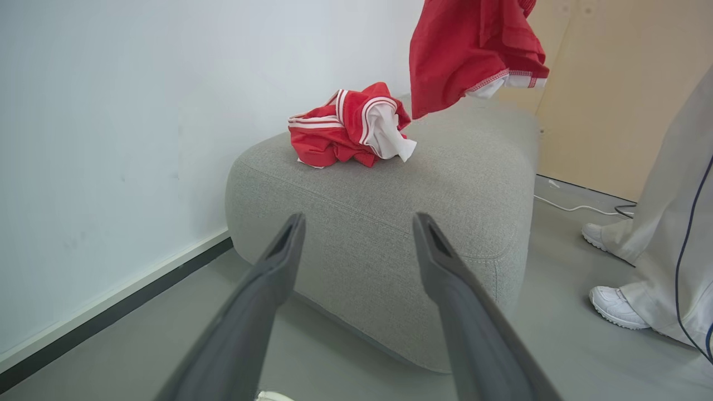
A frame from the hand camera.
Tell me how far into the scene the spot at <380, 42> sits, measured from the camera. Use cm.
About 102.8 centimetres.
How far into the scene is the tan panel seen at <618, 94>, counting from the camera? Use cm.
Roughly 107.8 centimetres.
how about the spot at <267, 185>, is it farther than 110 centimetres from the camera
True or false?
false
Estimate depth: the garment seen at <467, 50>. Use cm.
I'd estimate 30.3 centimetres.
farther from camera: the spot at <242, 88> or the seat seen at <390, 223>?
The more distant is the spot at <242, 88>.
Compare the depth of the spot at <384, 244> and the spot at <251, 195>. Which is farther?
The farther one is the spot at <251, 195>.
